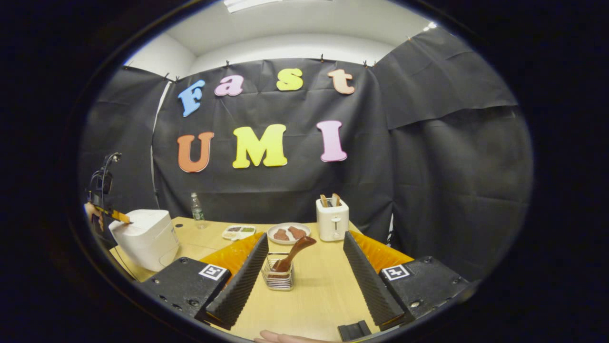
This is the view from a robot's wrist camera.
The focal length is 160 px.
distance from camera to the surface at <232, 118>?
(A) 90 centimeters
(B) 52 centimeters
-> (A) 90 centimeters
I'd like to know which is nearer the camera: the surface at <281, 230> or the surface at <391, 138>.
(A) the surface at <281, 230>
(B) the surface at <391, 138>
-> (A) the surface at <281, 230>
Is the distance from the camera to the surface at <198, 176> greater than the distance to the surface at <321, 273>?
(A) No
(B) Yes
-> (B) Yes
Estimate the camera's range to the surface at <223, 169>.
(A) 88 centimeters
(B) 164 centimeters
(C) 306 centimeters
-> (A) 88 centimeters
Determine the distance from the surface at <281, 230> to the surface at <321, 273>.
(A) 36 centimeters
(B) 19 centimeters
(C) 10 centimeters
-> (A) 36 centimeters
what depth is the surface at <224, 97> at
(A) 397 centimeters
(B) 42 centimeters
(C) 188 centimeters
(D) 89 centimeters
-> (D) 89 centimeters
